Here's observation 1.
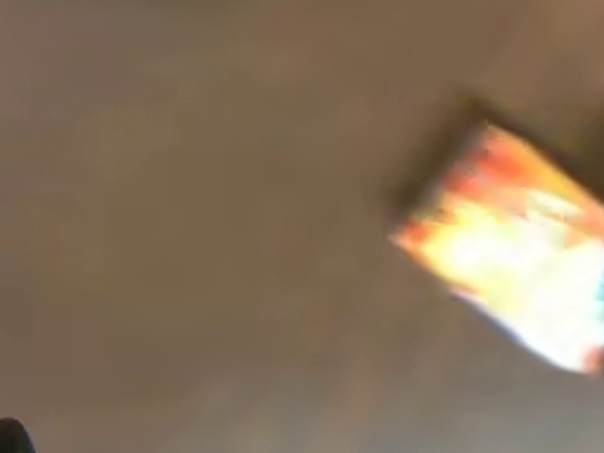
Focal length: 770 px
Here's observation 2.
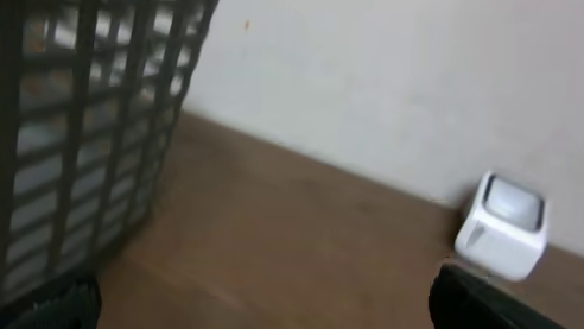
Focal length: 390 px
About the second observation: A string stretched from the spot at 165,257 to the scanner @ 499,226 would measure 39.8cm.
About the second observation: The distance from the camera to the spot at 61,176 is 19.0cm.
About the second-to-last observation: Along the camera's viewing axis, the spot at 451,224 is 25.6cm out.
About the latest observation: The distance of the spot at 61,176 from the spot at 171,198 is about 23.0cm.
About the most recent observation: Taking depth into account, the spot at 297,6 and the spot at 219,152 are 24.5cm apart.
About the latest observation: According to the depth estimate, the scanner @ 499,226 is 49.6cm from the camera.
